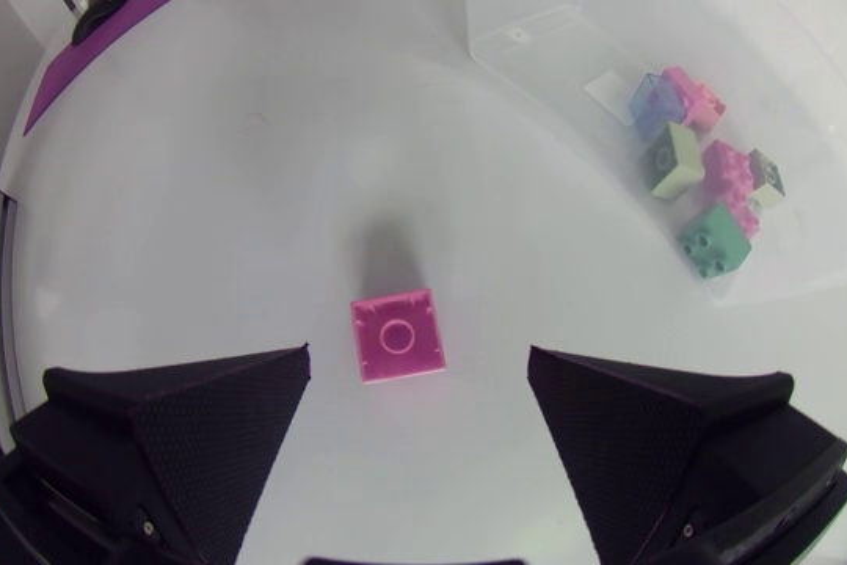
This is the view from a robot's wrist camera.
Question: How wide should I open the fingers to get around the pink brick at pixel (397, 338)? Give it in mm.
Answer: ~31 mm

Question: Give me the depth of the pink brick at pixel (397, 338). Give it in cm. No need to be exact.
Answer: ~13 cm

